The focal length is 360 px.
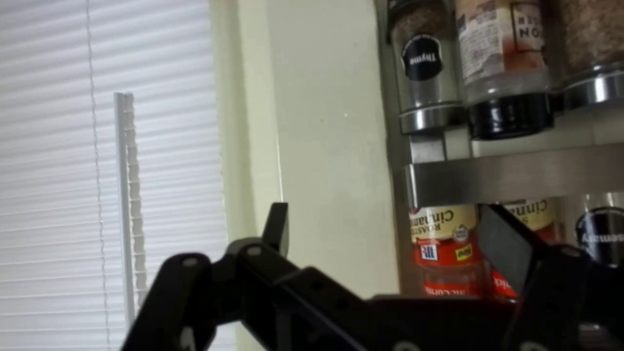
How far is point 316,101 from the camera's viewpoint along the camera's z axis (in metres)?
0.270

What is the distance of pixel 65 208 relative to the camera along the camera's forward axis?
0.449m

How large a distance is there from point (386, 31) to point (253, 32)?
0.199 m

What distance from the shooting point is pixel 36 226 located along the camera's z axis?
0.461 m

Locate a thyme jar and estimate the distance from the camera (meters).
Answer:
[424,64], 0.225 meters

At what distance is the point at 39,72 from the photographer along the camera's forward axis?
464 millimetres

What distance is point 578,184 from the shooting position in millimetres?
179

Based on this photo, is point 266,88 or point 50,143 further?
point 50,143

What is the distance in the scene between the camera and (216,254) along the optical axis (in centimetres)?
40.5

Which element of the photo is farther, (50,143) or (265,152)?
(50,143)

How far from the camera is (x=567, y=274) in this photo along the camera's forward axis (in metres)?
0.100

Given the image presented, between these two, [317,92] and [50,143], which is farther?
[50,143]

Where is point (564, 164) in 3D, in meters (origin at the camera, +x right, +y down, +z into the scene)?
(0.126, -0.006, 0.180)

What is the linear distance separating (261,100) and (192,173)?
0.116 metres

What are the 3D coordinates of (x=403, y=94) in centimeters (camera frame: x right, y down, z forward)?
(5.9, -5.4, 23.7)

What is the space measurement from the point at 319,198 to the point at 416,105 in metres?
0.095

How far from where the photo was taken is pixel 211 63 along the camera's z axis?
406 millimetres

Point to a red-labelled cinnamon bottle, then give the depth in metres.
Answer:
[446, 248], 0.223 metres

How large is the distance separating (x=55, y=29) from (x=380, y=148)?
465mm
